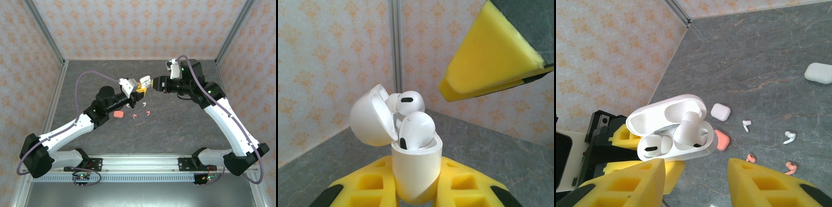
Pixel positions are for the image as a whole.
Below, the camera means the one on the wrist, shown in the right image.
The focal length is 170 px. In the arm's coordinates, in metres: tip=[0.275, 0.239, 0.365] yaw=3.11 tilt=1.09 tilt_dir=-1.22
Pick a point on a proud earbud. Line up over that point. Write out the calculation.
Proud earbud: at (685, 131)
Where the gripper would land: (795, 188)
Error right in the picture ≈ -0.008 m
Error up in the picture ≈ 0.022 m
Picture right, in the arm's axes = (cos(yaw), sin(yaw)) = (cos(3.11), sin(3.11)) = (-1.000, 0.032)
Picture up, in the arm's axes = (-sin(yaw), cos(yaw)) = (-0.032, -1.000)
Move = error right * picture right + error up * picture up = -0.008 * (-1.000, 0.032) + 0.022 * (-0.032, -1.000) = (0.007, -0.022) m
New position = tip + move = (0.275, 0.239) + (0.007, -0.022) = (0.282, 0.217) m
Distance to move = sqrt(0.007^2 + (-0.022)^2) = 0.023 m
Already lined up (within 0.02 m)? 0.023 >= 0.02, so no
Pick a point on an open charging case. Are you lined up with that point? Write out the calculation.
Open charging case: at (666, 116)
Where the gripper would land: (795, 188)
Error right in the picture ≈ -0.022 m
Error up in the picture ≈ 0.034 m
Picture right, in the arm's axes = (cos(yaw), sin(yaw)) = (cos(3.11), sin(3.11)) = (-1.000, 0.032)
Picture up, in the arm's axes = (-sin(yaw), cos(yaw)) = (-0.032, -1.000)
Move = error right * picture right + error up * picture up = -0.022 * (-1.000, 0.032) + 0.034 * (-0.032, -1.000) = (0.021, -0.035) m
New position = tip + move = (0.275, 0.239) + (0.021, -0.035) = (0.296, 0.204) m
Distance to move = sqrt(0.021^2 + (-0.035)^2) = 0.041 m
Lined up (within 0.02 m)? 0.041 >= 0.02, so no
